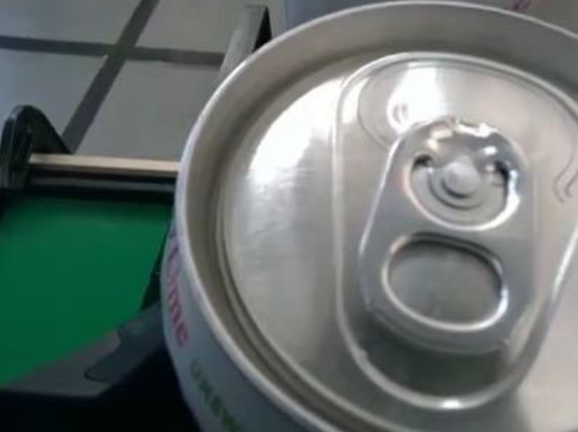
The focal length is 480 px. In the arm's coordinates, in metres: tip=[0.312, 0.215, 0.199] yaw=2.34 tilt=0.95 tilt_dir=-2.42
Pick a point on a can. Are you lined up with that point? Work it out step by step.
Can: pixel (464, 210)
Going straight down, the gripper lands at: (386, 288)
Error right in the picture ≈ 0.006 m
Error up in the picture ≈ -0.007 m, ignoring height (the point only appears above the landing spot because of the viewpoint)
Picture right, in the arm's axes = (cos(yaw), sin(yaw)) = (cos(2.34), sin(2.34)) = (-0.696, 0.718)
Picture up, in the arm's axes = (-sin(yaw), cos(yaw)) = (-0.718, -0.696)
Move = error right · picture right + error up · picture up = 0.006 · (-0.696, 0.718) + (-0.007) · (-0.718, -0.696) = (0.001, 0.009) m
Target = tip + move = (0.312, 0.215) + (0.001, 0.009) = (0.313, 0.224) m
Length of the move = √(0.001² + 0.009²) = 0.009 m
Lined up (within 0.02 m)? 0.009 < 0.02, so yes
